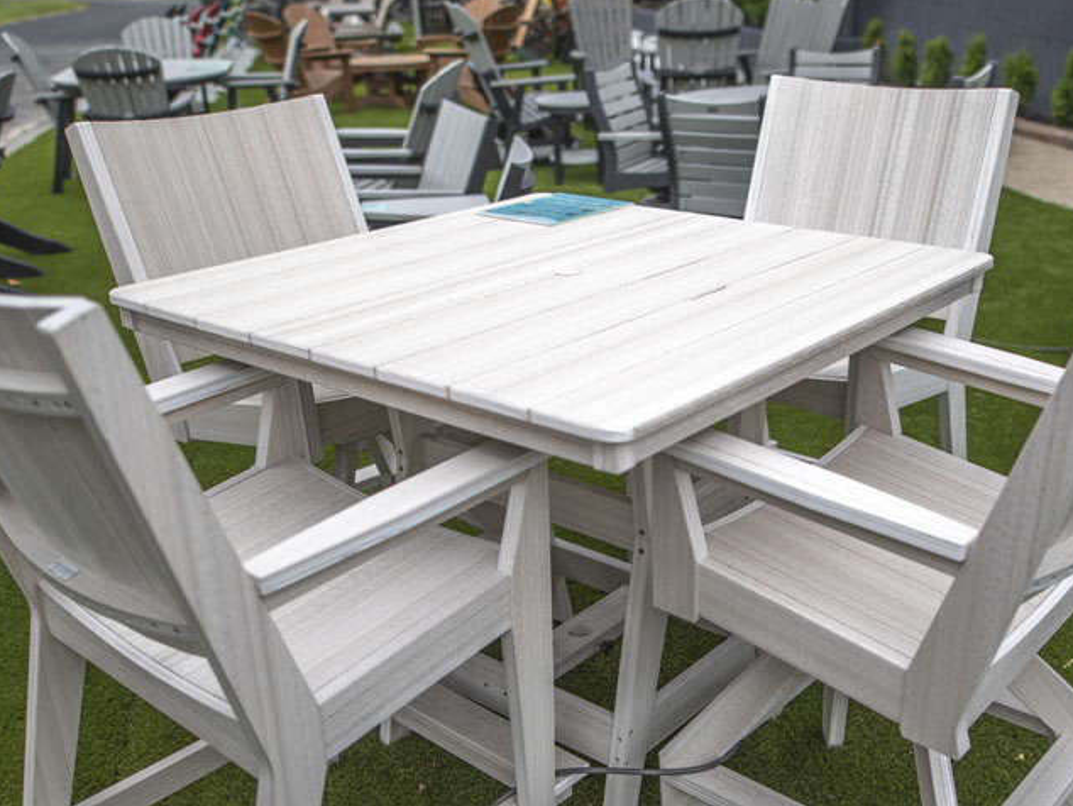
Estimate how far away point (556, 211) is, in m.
2.205
